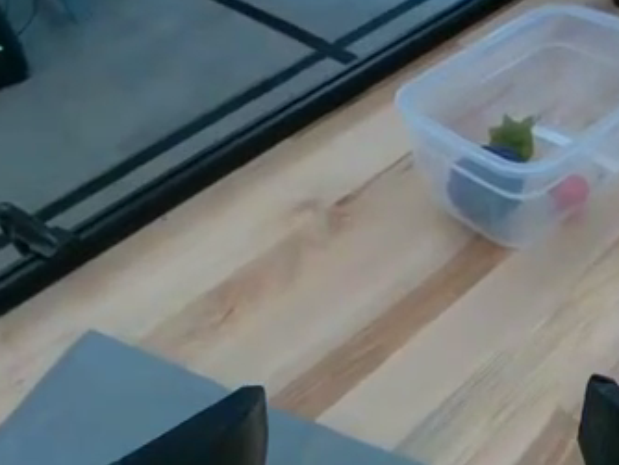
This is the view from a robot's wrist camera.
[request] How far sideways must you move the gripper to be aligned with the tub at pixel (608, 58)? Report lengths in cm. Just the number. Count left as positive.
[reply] -16.1
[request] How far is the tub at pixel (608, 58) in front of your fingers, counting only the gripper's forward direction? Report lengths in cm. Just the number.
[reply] 35.9
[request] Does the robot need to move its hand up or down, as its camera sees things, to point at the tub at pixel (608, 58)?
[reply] up
